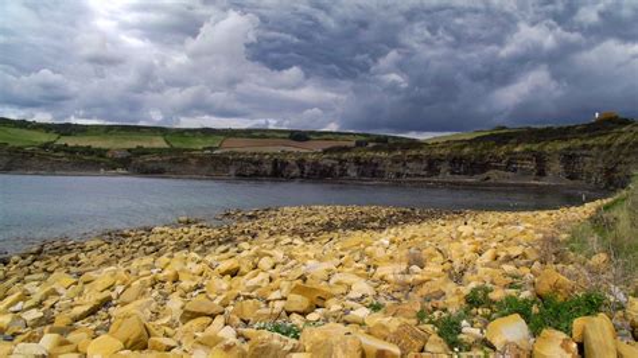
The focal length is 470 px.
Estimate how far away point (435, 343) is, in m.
5.63
